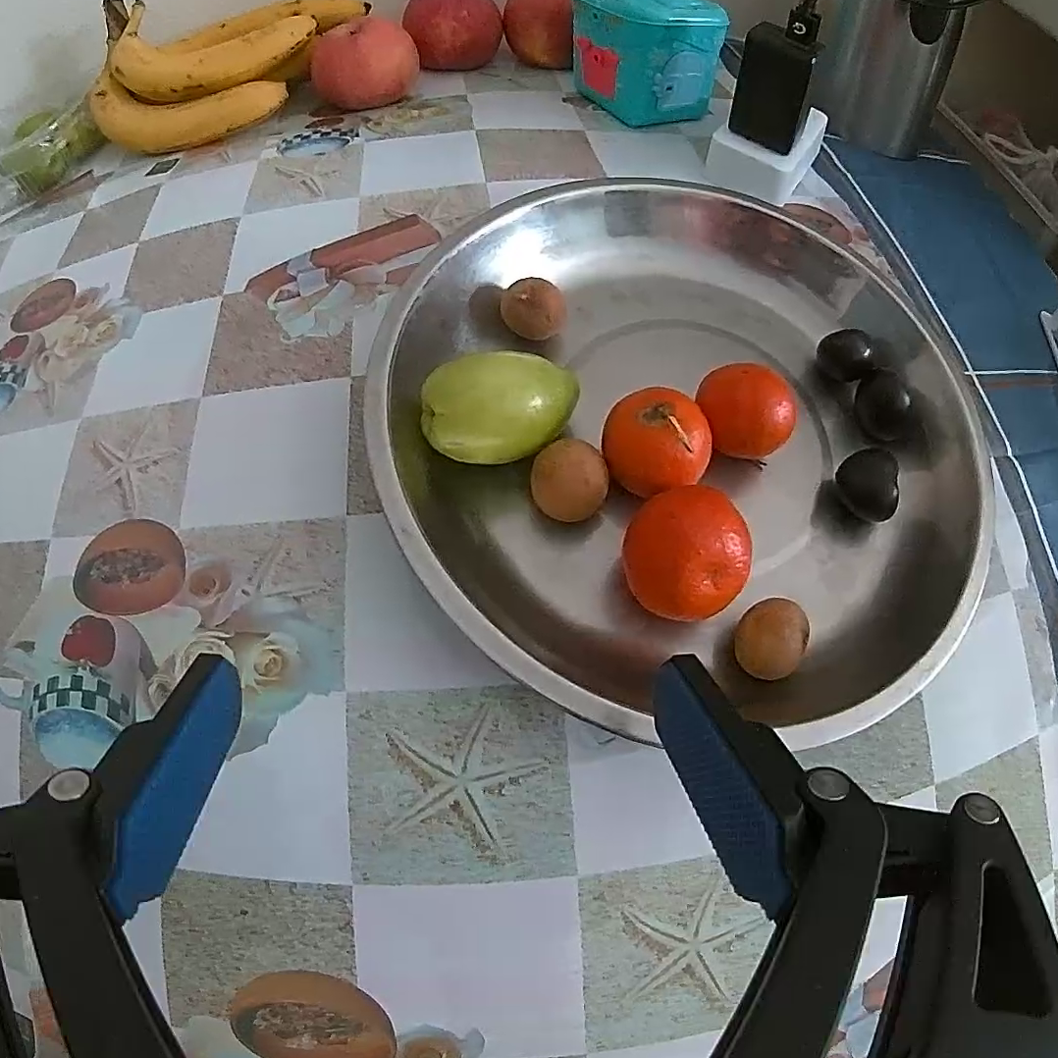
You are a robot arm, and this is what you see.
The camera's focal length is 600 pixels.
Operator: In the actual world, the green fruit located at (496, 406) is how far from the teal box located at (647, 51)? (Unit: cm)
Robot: That's roughly 25.9 cm.
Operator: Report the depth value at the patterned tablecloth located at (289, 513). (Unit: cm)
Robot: It's roughly 21.2 cm from the lens.
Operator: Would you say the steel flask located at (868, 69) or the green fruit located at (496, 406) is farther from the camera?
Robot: The steel flask is the farther one.
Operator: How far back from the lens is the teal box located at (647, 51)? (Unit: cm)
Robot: Maybe 25.9 cm.
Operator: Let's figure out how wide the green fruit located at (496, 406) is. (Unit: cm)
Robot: I'd say 5.0 cm.
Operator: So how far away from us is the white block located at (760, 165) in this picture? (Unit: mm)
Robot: Its depth is about 251 mm.
